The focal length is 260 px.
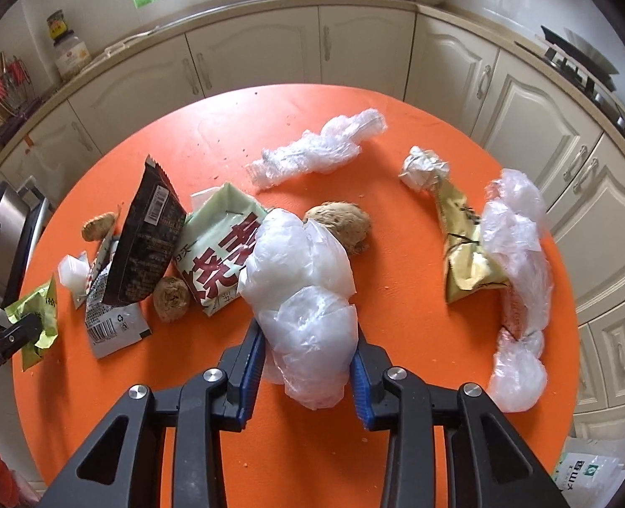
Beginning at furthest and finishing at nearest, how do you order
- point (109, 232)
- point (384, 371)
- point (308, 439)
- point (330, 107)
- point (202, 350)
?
point (330, 107), point (109, 232), point (202, 350), point (308, 439), point (384, 371)

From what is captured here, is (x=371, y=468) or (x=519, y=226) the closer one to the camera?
(x=371, y=468)

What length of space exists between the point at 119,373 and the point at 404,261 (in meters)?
0.203

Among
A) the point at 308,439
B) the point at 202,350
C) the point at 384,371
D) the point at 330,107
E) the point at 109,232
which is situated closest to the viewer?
the point at 384,371

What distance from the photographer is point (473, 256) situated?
0.129 metres

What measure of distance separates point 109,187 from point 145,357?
0.201 metres

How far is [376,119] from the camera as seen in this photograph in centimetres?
17.7

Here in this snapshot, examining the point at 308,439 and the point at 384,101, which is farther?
the point at 384,101

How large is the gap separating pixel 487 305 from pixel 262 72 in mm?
904

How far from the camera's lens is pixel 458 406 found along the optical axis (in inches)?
2.48

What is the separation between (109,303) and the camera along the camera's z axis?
114 millimetres

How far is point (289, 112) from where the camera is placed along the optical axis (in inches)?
9.58

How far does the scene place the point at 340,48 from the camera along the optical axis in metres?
0.717

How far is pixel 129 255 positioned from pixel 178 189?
0.096 meters

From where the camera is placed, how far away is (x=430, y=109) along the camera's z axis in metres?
0.906

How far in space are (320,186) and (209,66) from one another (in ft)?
2.485

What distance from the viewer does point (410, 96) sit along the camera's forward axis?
970 mm

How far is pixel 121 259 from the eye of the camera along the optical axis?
0.115m

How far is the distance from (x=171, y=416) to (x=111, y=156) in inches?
13.19

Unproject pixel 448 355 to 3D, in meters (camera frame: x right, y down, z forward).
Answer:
(0.078, 0.057, 0.123)

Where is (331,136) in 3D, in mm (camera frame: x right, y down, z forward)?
(15, -87, 177)

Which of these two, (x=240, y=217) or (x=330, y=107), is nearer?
(x=240, y=217)

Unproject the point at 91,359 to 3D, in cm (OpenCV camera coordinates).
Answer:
(-16.2, 7.8, 12.6)
